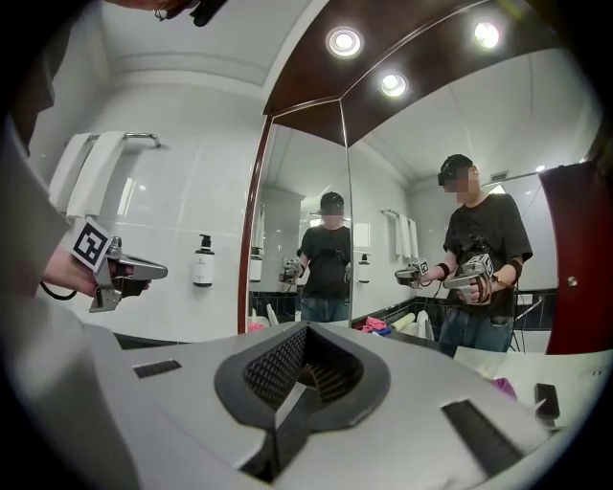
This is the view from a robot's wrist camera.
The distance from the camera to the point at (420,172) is 1.214m.
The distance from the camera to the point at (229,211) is 0.499m.
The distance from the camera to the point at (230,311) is 0.464m.
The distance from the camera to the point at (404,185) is 1.407m.
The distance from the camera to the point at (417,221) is 1.413m.
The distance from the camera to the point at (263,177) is 0.542m.
